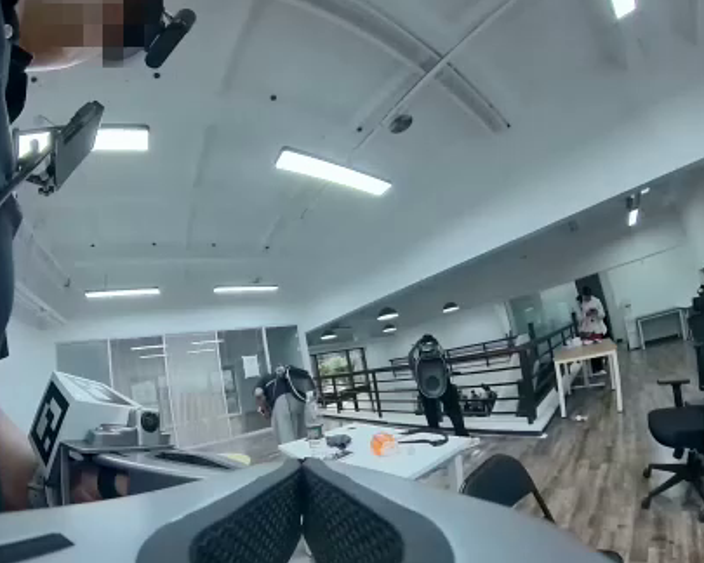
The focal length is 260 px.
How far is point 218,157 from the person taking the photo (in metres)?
2.720

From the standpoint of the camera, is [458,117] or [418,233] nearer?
[458,117]

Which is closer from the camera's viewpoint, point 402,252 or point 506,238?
point 506,238

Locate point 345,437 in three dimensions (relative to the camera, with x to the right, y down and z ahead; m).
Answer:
(-0.015, 0.857, 1.294)

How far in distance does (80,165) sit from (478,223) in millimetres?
4705

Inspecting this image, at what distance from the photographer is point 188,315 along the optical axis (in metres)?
4.543

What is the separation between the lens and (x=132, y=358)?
3705 millimetres

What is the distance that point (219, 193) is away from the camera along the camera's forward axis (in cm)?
326.7

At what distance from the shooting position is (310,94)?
7.768ft

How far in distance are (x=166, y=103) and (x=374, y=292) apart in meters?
3.895

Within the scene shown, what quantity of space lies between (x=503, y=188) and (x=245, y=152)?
300.1 centimetres

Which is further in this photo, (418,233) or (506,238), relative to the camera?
(418,233)

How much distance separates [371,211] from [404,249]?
94.5 centimetres

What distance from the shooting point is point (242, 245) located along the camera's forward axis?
182.33 inches

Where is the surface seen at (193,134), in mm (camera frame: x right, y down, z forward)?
(-1567, -1617, 2325)

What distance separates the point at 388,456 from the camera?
1.022 meters

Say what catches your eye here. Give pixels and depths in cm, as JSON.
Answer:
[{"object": "chair", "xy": [520, 485], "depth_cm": 70.5}]

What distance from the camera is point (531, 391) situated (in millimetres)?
2649
